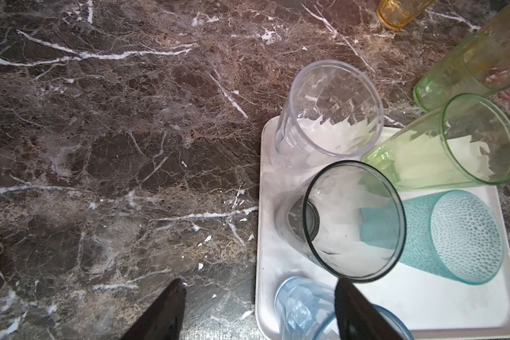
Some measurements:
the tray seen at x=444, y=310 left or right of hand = right
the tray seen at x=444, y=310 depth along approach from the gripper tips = 12.2 cm
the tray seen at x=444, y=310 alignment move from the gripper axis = 25.8 cm to the right, then 21.5 cm down
